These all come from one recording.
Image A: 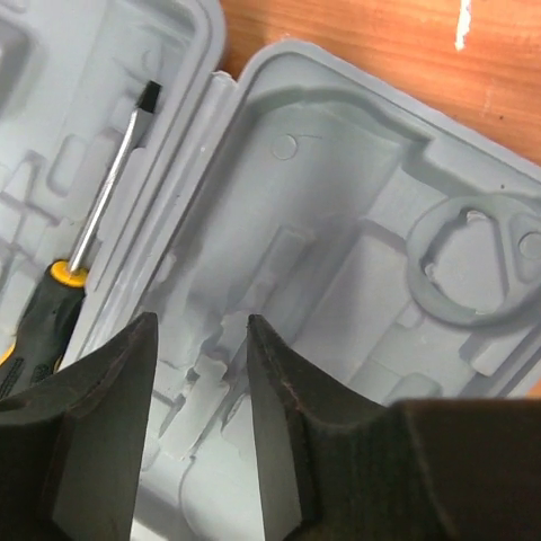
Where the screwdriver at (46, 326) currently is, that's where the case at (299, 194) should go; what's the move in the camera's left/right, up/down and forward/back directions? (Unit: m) left by 0.092, down by 0.047, forward by 0.014
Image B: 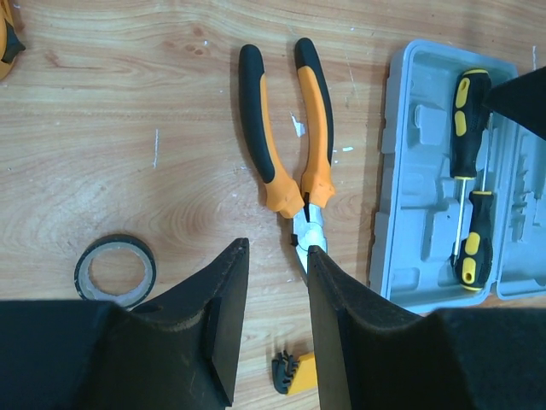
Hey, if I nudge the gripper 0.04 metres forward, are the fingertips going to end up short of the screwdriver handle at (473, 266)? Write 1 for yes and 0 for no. 1
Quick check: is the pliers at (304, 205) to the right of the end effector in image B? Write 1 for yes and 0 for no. 1
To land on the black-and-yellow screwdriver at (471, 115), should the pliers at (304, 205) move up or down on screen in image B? up
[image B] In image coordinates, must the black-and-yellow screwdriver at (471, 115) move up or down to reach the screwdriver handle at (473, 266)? down
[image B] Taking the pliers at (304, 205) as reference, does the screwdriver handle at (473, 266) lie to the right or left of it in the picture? right
